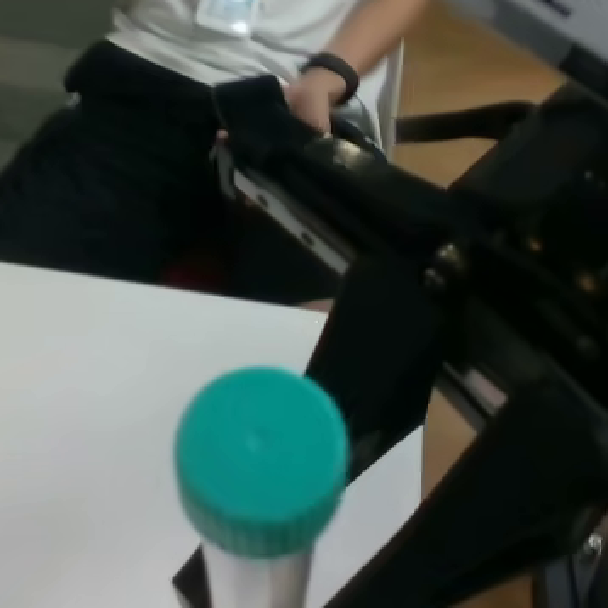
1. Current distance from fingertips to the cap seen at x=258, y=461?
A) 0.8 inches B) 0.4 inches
B
